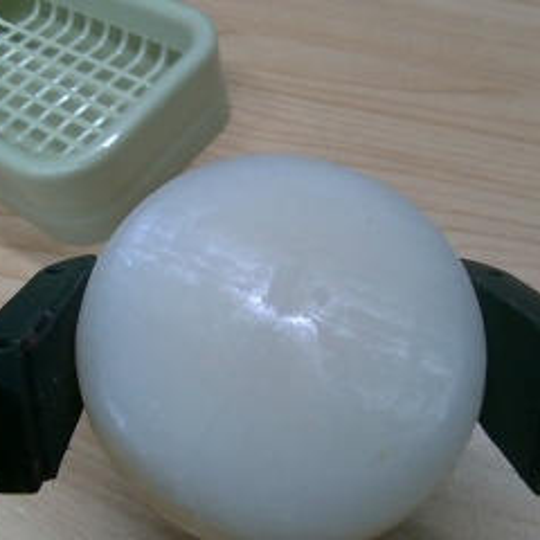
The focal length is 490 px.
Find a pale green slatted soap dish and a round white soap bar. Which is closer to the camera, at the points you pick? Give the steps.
Pale green slatted soap dish: pixel (57, 95), depth ≈ 18.3 cm
Round white soap bar: pixel (282, 340), depth ≈ 6.9 cm
Compare the depths: 6.9 < 18.3
Closer to the camera: round white soap bar
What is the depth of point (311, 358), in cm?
6.8
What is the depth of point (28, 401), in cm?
6.7
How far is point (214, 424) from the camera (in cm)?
6.6
